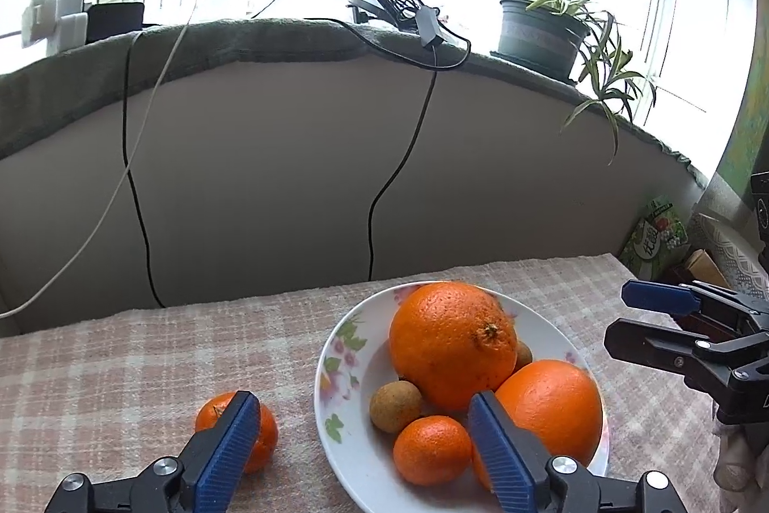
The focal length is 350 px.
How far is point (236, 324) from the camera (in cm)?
23.0
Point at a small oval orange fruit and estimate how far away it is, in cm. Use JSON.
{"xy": [432, 450], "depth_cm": 14.4}
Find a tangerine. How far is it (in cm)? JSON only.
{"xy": [451, 332], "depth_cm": 16.7}
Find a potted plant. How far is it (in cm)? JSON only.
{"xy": [549, 40], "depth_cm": 34.4}
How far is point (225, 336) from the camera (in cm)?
22.1
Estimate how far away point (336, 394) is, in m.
0.171
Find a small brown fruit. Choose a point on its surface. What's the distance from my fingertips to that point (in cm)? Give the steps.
Where the fingertips would meet: pixel (364, 395), depth ~ 13.1 cm
Small brown fruit: pixel (394, 407), depth ~ 16.6 cm
Forward = object depth - fingertip depth = 16.6 - 13.1 = 3.5 cm
Right of the fingertips ~ 1.5 cm
Down from the fingertips ~ 1.6 cm
Total distance = sqrt(forward**2 + right**2 + down**2) = sqrt(3.5**2 + 1.5**2 + 1.6**2) = 4.1 cm
